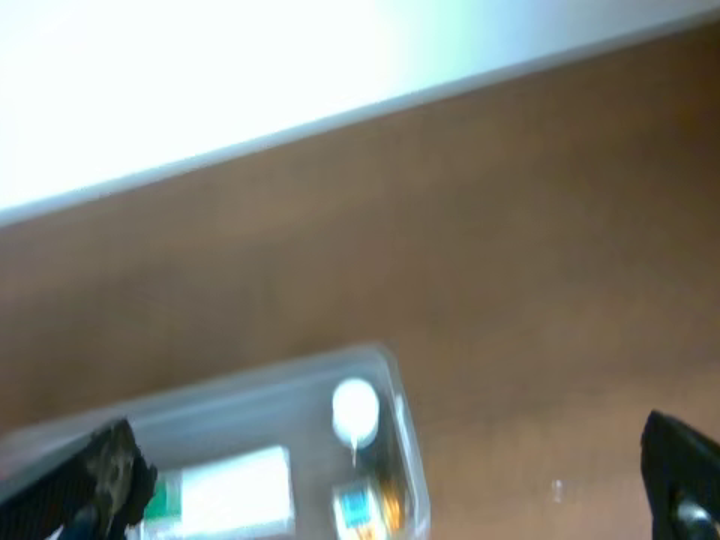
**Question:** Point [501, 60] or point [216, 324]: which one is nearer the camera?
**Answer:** Point [216, 324].

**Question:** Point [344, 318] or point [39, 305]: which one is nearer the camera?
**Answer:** Point [344, 318].

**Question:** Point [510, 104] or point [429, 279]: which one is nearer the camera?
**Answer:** Point [429, 279].

